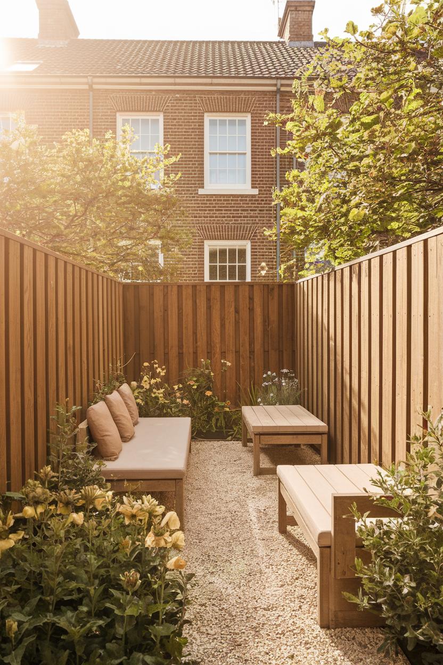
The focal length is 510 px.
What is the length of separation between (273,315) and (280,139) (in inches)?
253

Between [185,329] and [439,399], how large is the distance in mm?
5027

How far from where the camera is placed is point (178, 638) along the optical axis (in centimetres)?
189

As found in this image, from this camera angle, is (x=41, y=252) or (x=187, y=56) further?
(x=187, y=56)

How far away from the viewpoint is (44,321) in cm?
323

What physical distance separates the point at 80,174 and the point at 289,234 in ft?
12.2

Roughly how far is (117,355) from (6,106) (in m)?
8.89

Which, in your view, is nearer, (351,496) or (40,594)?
(40,594)

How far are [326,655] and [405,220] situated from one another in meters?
3.43

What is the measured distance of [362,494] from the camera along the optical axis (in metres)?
2.38

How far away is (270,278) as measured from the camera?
11953 mm

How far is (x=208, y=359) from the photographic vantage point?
735 centimetres

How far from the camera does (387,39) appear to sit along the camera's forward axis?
3936mm

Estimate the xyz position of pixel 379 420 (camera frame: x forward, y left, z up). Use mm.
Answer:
(3625, -1127, -629)

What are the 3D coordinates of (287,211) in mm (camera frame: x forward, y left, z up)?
(5082, -658, 1207)

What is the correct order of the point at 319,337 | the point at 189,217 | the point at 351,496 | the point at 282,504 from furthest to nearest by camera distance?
the point at 189,217 > the point at 319,337 > the point at 282,504 > the point at 351,496

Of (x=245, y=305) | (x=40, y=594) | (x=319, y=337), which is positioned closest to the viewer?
(x=40, y=594)

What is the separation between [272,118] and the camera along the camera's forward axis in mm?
5613

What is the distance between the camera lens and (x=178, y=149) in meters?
12.0

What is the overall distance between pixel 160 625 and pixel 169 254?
9753 mm

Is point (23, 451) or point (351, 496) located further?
point (23, 451)

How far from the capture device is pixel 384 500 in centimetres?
213

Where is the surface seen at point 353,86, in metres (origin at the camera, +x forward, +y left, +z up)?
(4.53, -1.18, 2.20)
